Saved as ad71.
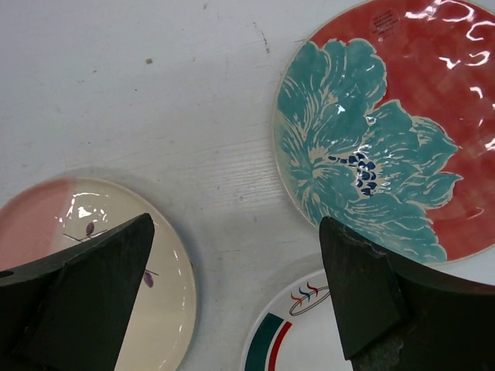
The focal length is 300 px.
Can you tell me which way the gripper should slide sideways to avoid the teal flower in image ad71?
Left.
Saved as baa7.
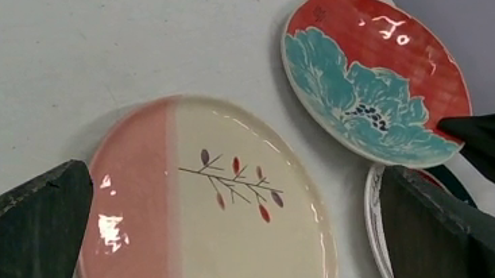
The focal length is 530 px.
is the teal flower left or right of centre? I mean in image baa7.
Right.
